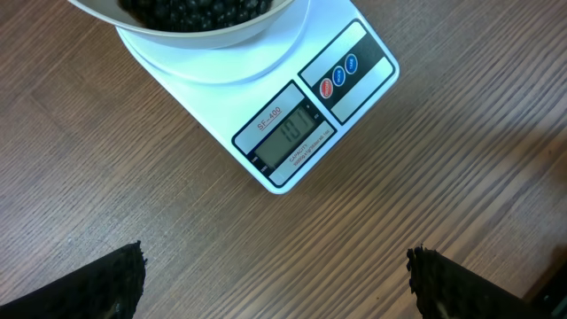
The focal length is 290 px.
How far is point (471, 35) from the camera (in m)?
0.268
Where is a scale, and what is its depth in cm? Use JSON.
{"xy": [278, 91], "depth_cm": 22.1}
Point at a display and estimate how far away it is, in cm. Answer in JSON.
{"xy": [288, 134], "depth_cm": 22.7}
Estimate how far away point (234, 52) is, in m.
0.204
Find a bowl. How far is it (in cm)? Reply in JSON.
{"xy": [233, 32], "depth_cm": 13.8}
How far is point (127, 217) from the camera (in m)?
0.231
